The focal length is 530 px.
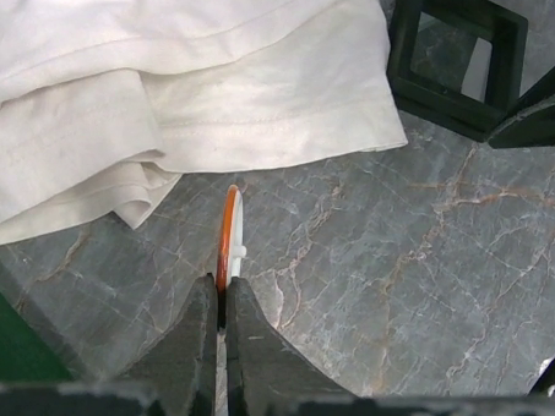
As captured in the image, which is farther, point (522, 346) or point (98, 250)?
point (522, 346)

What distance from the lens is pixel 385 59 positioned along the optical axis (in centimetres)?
27.7

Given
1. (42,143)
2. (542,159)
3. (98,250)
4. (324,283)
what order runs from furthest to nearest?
(542,159), (324,283), (98,250), (42,143)

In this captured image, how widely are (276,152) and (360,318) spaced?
8.8cm

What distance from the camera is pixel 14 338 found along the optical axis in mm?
182

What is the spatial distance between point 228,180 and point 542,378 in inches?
7.47

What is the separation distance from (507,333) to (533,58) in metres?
0.161

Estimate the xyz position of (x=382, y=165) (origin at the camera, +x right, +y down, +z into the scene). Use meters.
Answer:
(0.053, -0.021, 0.275)

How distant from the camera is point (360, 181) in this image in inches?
10.62

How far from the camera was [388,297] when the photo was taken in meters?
0.261

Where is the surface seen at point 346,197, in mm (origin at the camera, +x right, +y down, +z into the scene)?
(33, -5, 265)

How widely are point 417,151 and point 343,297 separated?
0.088 metres

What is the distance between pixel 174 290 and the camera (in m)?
0.229

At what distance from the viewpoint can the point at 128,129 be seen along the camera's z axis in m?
0.199

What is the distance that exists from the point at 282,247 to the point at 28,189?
0.374ft

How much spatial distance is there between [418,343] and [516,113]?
114mm

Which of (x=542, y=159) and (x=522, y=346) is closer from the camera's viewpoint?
(x=522, y=346)

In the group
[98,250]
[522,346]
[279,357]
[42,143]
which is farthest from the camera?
[522,346]

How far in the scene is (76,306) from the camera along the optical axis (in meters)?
0.214

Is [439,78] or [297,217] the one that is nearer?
[297,217]

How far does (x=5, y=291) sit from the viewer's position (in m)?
0.207

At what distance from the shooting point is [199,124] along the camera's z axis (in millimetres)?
241

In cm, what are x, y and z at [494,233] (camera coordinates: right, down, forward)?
(11.3, 1.4, 28.9)
